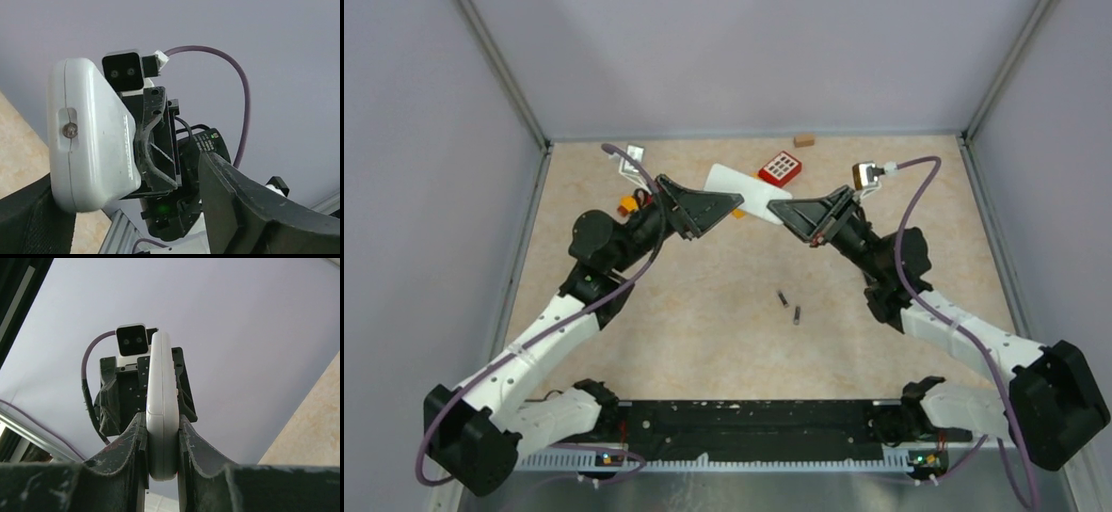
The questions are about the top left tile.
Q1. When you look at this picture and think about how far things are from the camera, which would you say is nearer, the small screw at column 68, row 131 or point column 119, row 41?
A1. The small screw at column 68, row 131

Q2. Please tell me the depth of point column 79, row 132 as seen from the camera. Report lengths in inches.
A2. 3.8 in

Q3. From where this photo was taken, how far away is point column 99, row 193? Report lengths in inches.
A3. 3.8 in

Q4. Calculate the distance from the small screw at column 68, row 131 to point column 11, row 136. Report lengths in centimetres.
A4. 67.6 cm

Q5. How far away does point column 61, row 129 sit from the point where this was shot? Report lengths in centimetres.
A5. 9.7 cm

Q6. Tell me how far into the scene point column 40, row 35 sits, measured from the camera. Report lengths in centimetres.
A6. 76.3 cm

